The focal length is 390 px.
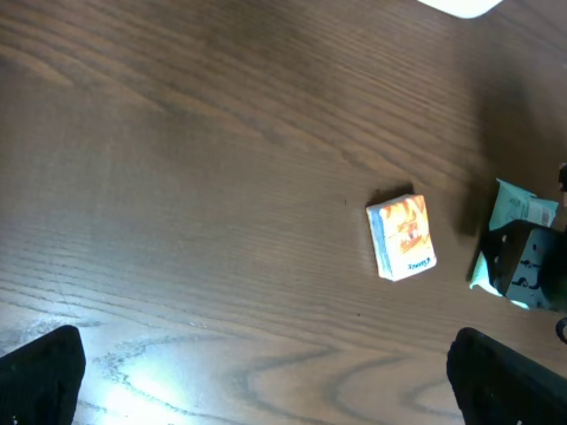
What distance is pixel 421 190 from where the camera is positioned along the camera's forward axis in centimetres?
41.2

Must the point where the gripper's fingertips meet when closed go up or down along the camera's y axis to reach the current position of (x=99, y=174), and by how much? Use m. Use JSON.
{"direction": "up", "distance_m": 0.065}

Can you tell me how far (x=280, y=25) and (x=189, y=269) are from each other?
235mm

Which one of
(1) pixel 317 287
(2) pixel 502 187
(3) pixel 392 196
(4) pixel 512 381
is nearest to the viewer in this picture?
(4) pixel 512 381

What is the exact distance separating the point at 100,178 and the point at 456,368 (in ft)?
0.946

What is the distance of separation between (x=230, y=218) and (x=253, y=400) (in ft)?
0.564

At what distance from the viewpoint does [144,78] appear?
31.0 centimetres

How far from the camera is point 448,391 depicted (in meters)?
0.436

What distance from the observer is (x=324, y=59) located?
1.202ft

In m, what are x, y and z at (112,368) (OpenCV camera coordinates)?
(-0.143, 0.131, 0.311)

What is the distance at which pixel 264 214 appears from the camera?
0.352 metres

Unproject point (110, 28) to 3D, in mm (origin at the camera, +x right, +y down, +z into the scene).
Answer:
(-139, -148, 300)

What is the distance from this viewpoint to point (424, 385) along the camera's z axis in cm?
42.4

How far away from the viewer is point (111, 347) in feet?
1.016

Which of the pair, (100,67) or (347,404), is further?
(347,404)

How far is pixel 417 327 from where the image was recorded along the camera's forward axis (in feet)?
1.372

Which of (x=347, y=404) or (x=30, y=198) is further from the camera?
(x=347, y=404)

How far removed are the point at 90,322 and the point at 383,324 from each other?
280 millimetres

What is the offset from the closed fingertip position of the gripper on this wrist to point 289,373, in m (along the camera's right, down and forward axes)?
(0.012, 0.121, 0.273)

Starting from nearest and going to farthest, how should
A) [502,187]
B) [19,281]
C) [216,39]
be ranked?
[19,281] < [216,39] < [502,187]

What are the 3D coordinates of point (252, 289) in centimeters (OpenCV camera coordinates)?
(-2.9, 7.1, 35.1)

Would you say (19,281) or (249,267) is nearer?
(19,281)

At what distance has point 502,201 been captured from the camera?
0.435 meters

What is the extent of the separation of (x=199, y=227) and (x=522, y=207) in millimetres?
355

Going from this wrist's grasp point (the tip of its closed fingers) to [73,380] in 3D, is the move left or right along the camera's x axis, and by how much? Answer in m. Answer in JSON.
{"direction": "left", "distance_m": 0.045}

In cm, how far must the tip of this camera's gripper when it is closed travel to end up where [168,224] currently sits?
24.6

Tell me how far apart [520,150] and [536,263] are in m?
0.186
